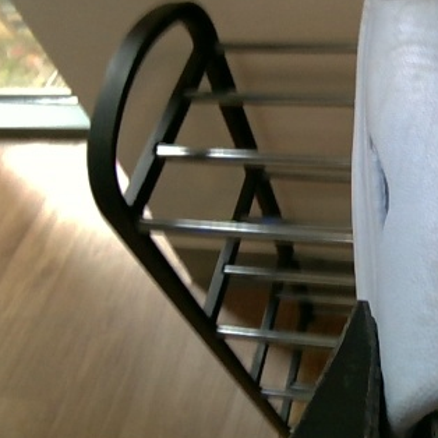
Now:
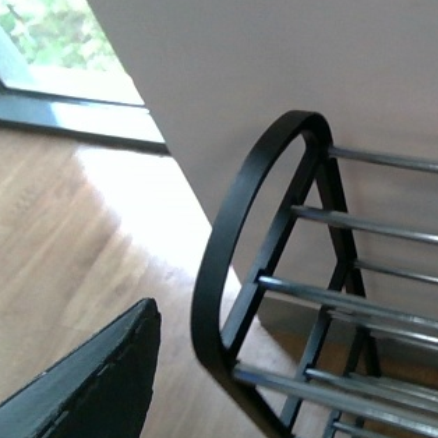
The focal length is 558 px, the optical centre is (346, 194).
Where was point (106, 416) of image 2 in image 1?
on the gripper
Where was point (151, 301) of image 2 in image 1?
on the gripper
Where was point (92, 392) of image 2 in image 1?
on the gripper
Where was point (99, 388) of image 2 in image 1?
on the gripper
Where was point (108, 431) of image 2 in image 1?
on the gripper
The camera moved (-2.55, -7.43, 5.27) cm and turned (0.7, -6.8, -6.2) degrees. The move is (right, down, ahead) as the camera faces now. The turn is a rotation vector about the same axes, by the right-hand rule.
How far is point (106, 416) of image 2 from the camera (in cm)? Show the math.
Match in image 1: it moves with the camera, so can't triangulate
Depth by eye ≈ 8.0 cm
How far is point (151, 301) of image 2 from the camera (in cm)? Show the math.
Match in image 1: it moves with the camera, so can't triangulate
Depth by eye ≈ 9.7 cm
